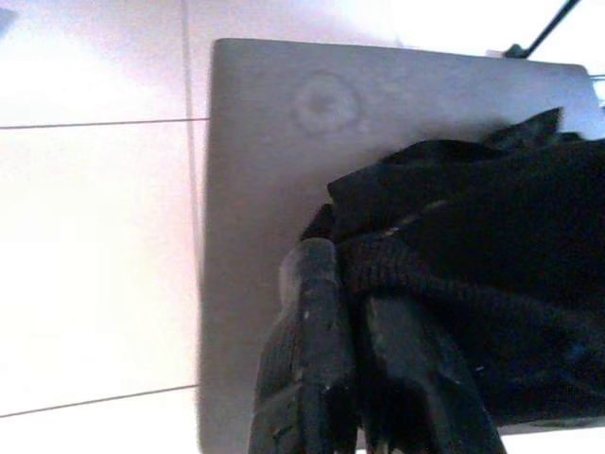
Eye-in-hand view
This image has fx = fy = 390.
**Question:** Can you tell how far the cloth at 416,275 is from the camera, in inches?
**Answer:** 2.7

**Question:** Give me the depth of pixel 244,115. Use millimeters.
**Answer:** 455

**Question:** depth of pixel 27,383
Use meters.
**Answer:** 0.675

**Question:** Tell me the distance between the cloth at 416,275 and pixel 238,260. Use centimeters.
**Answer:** 34.2

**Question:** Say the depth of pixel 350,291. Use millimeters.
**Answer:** 70

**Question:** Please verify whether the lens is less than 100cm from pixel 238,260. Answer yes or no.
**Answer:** yes

